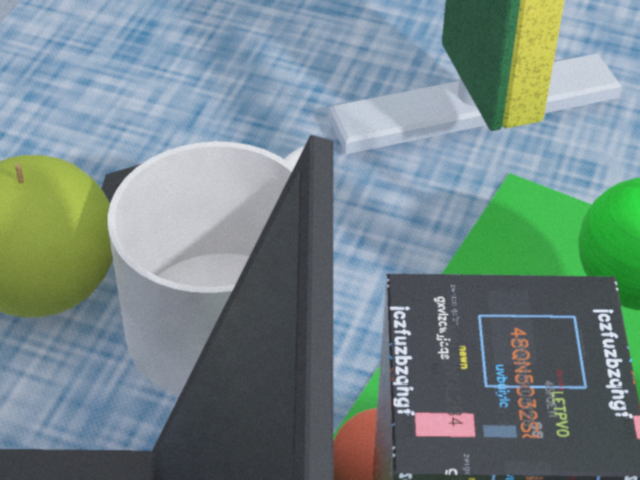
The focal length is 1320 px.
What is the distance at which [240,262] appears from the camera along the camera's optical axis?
0.647 metres

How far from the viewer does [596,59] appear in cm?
74.1

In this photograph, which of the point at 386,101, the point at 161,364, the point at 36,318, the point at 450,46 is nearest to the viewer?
the point at 161,364

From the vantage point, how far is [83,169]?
69.6cm

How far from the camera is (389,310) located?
0.390 m

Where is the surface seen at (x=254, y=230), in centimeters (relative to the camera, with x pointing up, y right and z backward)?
(0.5, -3.2, -63.5)

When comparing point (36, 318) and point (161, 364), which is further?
point (36, 318)

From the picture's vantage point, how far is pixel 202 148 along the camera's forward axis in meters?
0.598

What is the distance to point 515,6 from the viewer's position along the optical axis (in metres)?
0.583

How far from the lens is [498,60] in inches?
23.90

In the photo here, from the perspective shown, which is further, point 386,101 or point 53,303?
point 386,101

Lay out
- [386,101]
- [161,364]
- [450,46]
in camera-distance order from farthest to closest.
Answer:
1. [386,101]
2. [450,46]
3. [161,364]

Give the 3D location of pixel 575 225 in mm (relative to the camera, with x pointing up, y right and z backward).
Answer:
(7, 130, -669)

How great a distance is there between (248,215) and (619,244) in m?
0.182

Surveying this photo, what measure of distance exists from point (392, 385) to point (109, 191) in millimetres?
318

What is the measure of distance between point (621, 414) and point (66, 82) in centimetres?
46.2

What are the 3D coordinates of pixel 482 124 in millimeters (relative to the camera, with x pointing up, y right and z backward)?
(63, 88, -716)

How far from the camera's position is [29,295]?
58.8 cm

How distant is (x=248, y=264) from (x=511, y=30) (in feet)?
0.640

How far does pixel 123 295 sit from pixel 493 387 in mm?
246

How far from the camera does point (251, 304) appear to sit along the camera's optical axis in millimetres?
447

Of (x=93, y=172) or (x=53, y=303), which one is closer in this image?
(x=53, y=303)

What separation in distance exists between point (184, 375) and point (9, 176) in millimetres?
119
